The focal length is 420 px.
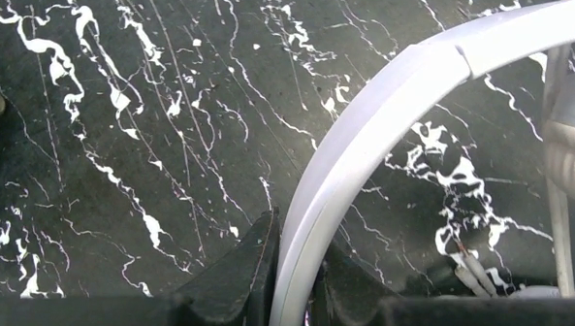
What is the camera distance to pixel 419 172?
315 mm

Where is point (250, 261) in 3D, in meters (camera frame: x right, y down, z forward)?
(-0.009, 0.023, 0.098)

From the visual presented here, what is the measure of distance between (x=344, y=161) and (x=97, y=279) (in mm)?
340

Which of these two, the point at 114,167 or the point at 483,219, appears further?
the point at 114,167

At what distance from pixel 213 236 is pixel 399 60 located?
0.921 feet

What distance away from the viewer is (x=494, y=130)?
307 millimetres

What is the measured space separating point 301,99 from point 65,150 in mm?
204

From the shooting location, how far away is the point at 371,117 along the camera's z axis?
0.246 feet

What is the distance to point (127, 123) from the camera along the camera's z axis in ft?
1.144

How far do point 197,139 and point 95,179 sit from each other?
3.73 inches

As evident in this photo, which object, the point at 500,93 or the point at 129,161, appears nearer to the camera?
the point at 500,93

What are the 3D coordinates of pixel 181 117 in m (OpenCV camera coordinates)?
(-0.085, -0.036, 0.342)

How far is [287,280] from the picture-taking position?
8.6 centimetres

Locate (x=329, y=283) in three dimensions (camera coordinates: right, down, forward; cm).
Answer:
(0.8, 2.5, 8.5)

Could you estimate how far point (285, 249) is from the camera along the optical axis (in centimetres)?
8.9

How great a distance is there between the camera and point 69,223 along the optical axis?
35.7 centimetres

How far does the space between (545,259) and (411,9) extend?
0.212m

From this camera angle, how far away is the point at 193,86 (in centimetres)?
34.0

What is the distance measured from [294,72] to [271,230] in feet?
0.734

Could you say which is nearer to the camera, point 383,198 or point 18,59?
point 383,198

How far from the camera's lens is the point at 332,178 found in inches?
3.09
